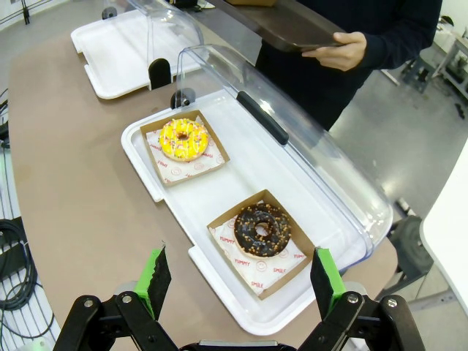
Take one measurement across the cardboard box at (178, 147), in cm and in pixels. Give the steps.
Physical size ≈ 13.5 cm
Edge pixels: (150, 158), (215, 134)
Apparent size = √((215 - 150)² + (158 - 134)²) = 69 px
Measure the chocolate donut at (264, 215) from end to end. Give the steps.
Physical size ≈ 8.9 cm
Edge pixels: (262, 203), (262, 257)
Apparent size = 257 - 203 = 54 px
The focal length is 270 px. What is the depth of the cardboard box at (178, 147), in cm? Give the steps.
Depth = focal length · physical size / apparent size = 270 · 13.5 / 69 = 52.8 cm
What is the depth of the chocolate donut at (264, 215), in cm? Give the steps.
Depth = focal length · physical size / apparent size = 270 · 8.9 / 54 = 44.5 cm
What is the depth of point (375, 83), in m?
2.504
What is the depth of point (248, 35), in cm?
254.2
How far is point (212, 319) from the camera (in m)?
0.366
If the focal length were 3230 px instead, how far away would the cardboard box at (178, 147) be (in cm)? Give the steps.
Depth = focal length · physical size / apparent size = 3230 · 13.5 / 69 = 632.0 cm
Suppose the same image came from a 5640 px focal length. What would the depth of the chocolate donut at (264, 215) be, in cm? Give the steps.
Depth = focal length · physical size / apparent size = 5640 · 8.9 / 54 = 929.6 cm
